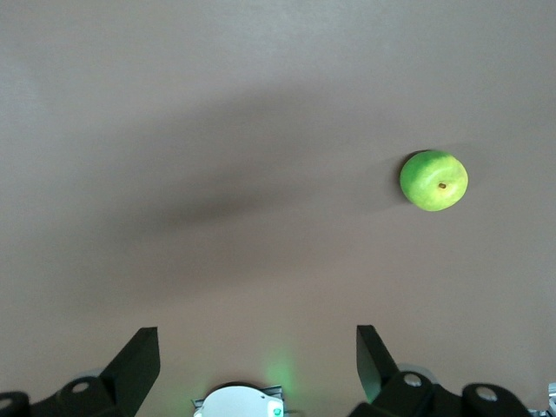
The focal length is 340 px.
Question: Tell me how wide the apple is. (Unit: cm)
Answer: 8.3

